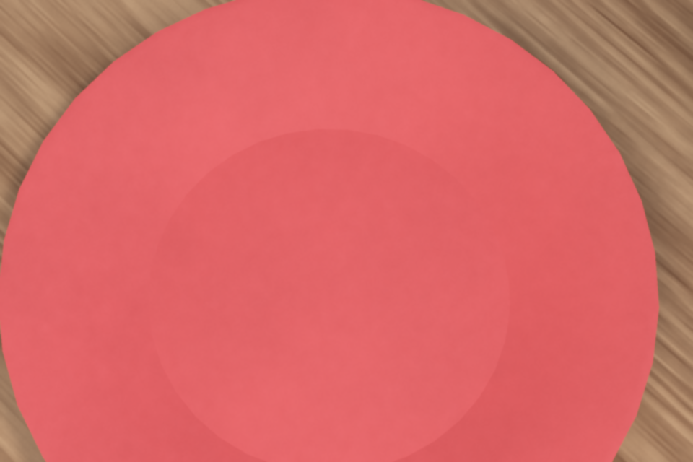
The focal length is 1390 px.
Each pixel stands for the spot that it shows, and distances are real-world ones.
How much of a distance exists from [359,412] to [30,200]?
0.125m

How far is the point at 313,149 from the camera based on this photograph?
473 mm

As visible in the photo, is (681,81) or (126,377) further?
(681,81)

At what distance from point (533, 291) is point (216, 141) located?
0.118 m

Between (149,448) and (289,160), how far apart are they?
109mm

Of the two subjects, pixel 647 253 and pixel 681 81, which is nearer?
pixel 647 253

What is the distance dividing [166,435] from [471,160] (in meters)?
0.137

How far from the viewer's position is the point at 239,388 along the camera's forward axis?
44.3 centimetres

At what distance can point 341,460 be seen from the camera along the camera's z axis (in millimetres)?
436

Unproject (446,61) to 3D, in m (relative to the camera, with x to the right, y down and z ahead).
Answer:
(0.034, -0.058, 0.472)

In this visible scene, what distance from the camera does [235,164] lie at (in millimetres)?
471

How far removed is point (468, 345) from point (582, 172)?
6.9 cm

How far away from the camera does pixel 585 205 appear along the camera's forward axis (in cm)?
45.5

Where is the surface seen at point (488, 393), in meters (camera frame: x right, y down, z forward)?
(0.045, 0.052, 0.444)

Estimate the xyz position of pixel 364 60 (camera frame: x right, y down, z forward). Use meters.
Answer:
(0.006, -0.058, 0.475)

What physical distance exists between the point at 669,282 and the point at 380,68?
0.121 m

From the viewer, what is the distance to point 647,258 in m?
0.442

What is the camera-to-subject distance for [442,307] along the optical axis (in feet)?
1.491

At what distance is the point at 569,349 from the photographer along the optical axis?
442 mm

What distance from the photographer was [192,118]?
0.469 m
